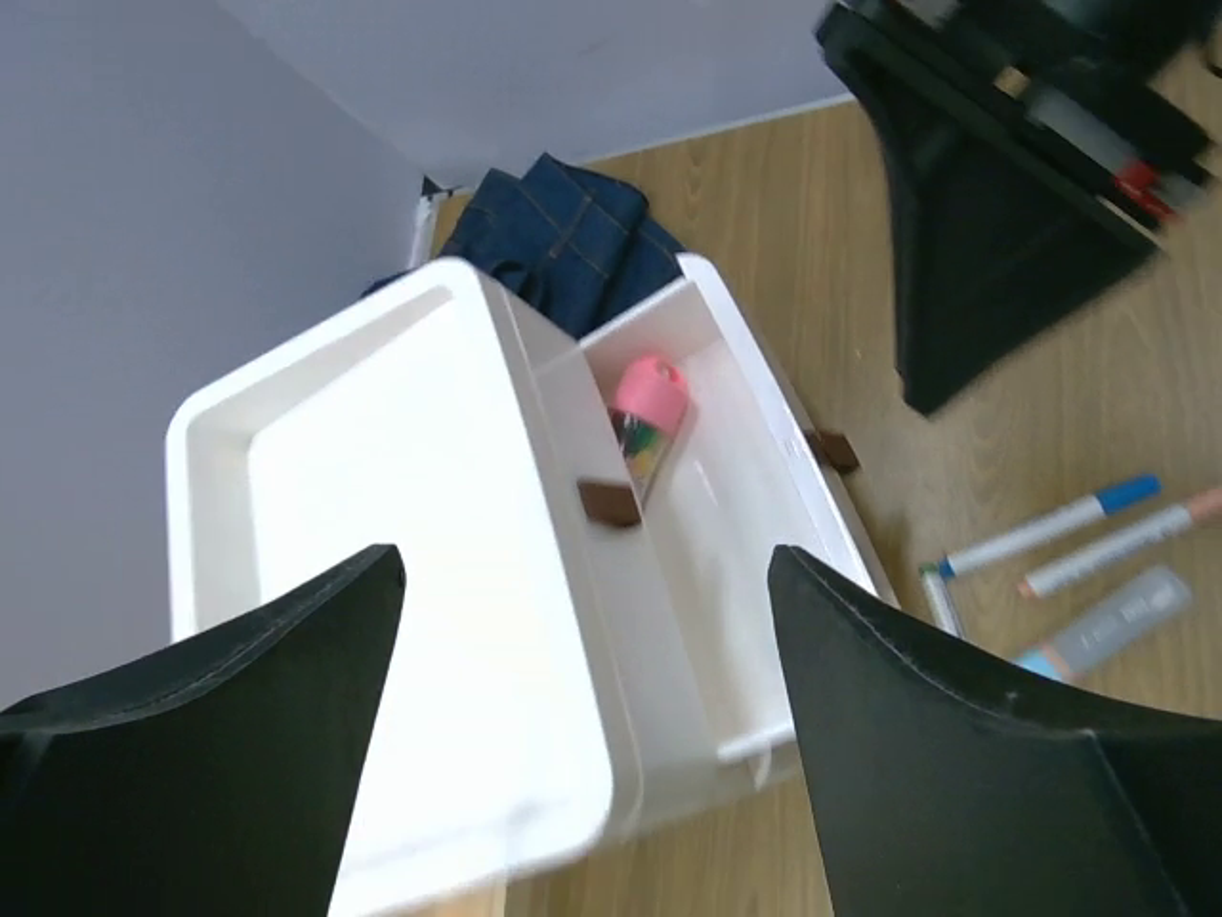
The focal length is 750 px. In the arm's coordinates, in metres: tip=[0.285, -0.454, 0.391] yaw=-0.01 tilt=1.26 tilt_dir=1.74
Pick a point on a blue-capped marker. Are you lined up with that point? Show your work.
Blue-capped marker: at (1138, 488)
Where the gripper would land if it went straight down: (902, 676)
Error right in the picture ≈ 0.138 m
Error up in the picture ≈ 0.093 m
Picture right, in the arm's axes = (cos(yaw), sin(yaw)) = (cos(-0.01), sin(-0.01)) = (1.000, -0.010)
Picture up, in the arm's axes = (-sin(yaw), cos(yaw)) = (0.010, 1.000)
Move = error right · picture right + error up · picture up = 0.138 · (1.000, -0.010) + 0.093 · (0.010, 1.000) = (0.139, 0.092) m
Goal = tip + move = (0.285, -0.454) + (0.139, 0.092) = (0.424, -0.362) m
Distance to move = √(0.139² + 0.092²) = 0.167 m
Lined up (within 0.02 m)? 0.167 ≥ 0.02, so no
